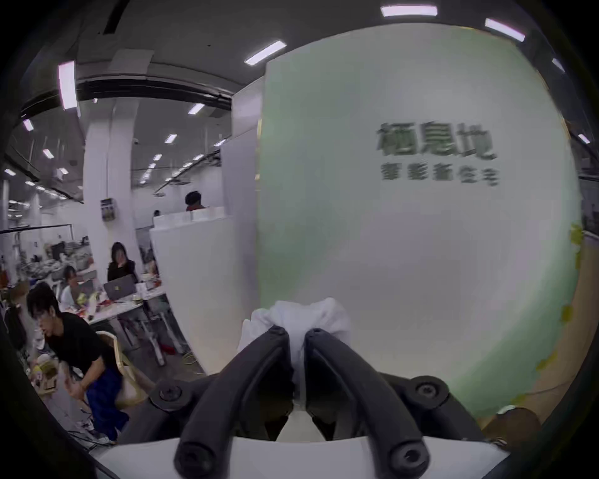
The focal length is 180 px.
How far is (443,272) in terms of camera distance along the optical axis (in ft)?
1.059

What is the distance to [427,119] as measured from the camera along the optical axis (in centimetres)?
30.0

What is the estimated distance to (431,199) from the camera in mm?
331

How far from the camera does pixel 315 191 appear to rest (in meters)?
0.497

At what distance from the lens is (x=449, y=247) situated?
31.2cm

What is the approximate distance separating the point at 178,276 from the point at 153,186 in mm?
6180

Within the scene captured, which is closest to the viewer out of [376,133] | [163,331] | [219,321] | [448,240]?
[448,240]

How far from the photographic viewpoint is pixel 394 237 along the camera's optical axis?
1.272ft

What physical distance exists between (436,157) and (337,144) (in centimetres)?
26.7

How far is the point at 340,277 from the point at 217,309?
44.5 centimetres

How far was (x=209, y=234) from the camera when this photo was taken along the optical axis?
1.761 ft

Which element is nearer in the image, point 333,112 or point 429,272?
point 429,272

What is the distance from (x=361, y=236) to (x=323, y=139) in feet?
0.971

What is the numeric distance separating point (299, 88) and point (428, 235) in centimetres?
61.0

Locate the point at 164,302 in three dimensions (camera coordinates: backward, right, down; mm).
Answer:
(-1813, -1768, 830)

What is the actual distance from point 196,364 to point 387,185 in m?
2.559

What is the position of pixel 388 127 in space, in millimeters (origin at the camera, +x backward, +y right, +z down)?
(-360, 227, -285)

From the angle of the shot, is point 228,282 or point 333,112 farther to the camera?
point 228,282

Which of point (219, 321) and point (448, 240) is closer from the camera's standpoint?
point (448, 240)

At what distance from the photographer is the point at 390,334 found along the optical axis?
0.400m

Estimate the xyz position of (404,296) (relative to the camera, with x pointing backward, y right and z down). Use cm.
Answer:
(-37.8, 26.1, 14.2)

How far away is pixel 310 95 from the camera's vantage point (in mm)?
465

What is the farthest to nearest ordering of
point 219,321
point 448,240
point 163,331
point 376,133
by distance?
1. point 163,331
2. point 219,321
3. point 376,133
4. point 448,240
